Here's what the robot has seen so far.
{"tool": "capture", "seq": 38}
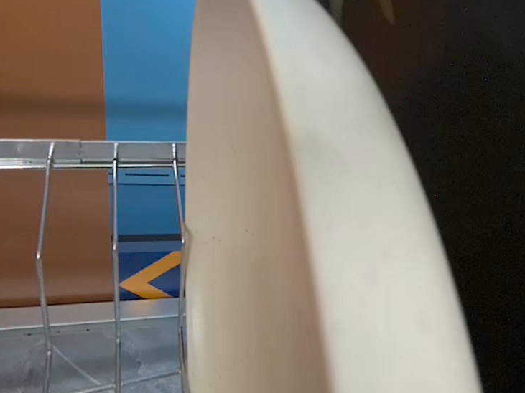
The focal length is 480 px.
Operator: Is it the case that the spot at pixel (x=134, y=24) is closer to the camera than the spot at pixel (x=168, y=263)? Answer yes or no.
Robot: Yes
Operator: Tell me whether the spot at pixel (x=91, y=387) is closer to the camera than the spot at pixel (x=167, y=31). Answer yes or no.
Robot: No
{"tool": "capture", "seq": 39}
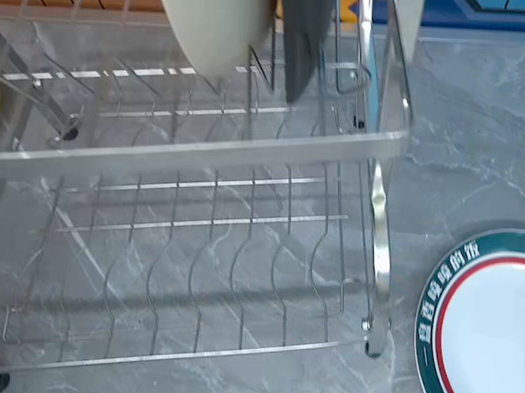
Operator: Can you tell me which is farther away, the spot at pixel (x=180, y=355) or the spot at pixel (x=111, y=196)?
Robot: spot at pixel (x=111, y=196)
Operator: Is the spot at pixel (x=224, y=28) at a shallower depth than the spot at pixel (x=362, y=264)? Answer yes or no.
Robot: Yes
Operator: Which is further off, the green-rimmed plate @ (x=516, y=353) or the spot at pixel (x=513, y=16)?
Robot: spot at pixel (x=513, y=16)
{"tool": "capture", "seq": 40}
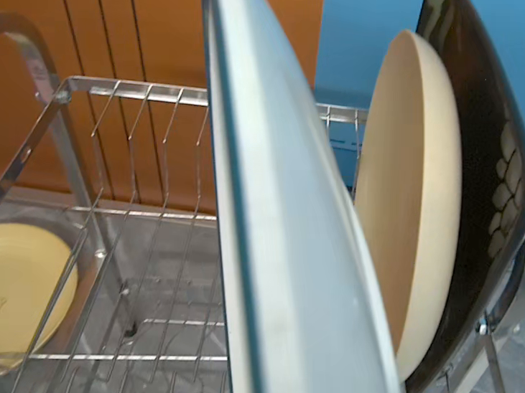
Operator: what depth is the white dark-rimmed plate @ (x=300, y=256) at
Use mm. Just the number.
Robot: 72
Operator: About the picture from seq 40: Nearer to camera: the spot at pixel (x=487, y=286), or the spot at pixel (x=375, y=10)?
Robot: spot at pixel (x=487, y=286)
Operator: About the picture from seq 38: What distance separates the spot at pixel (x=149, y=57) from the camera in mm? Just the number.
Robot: 385
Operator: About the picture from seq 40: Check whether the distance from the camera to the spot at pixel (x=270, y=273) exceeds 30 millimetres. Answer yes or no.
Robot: Yes
